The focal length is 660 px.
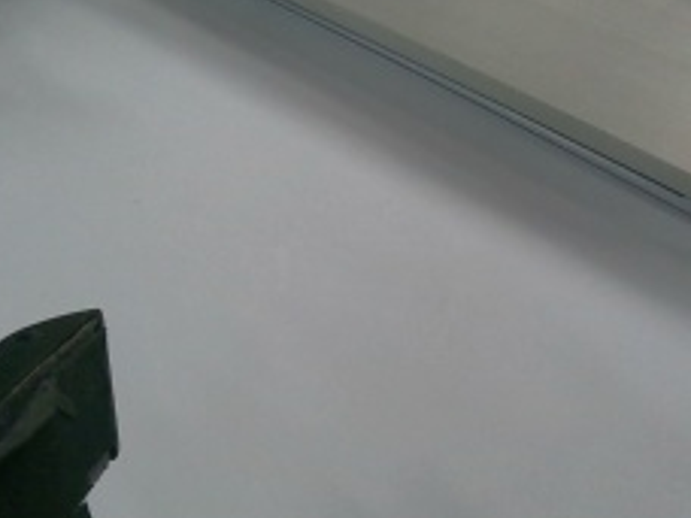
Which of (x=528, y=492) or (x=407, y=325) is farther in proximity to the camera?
(x=407, y=325)

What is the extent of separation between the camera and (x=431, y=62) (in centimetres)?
28.7

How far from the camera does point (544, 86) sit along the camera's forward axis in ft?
0.874

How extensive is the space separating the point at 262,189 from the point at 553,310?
0.113 meters

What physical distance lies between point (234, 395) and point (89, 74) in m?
0.182

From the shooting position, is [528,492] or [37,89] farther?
[37,89]

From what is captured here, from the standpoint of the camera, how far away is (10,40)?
0.316 meters

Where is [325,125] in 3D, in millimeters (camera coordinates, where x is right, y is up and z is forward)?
(-8, 54, 273)

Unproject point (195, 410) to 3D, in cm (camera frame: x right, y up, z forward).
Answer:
(-4.2, -4.3, 18.6)

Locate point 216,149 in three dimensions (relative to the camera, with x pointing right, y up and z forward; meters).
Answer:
(-0.050, 0.043, 0.263)

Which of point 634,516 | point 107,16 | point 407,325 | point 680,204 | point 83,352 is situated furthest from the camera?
point 107,16

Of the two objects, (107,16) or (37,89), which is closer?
(37,89)

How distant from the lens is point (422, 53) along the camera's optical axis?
28.9 cm

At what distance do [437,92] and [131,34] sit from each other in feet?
0.487

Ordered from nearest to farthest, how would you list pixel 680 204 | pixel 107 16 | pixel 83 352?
pixel 83 352 → pixel 680 204 → pixel 107 16

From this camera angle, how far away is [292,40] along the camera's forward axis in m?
0.317

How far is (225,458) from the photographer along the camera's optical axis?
0.176 m

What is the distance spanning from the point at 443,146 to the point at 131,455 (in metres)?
0.163

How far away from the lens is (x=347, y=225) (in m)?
0.235

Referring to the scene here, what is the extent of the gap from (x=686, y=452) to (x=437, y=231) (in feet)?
0.344

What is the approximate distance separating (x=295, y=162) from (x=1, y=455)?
0.203 meters

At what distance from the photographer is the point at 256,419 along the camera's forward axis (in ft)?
0.603

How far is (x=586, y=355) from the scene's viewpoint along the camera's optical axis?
0.198m
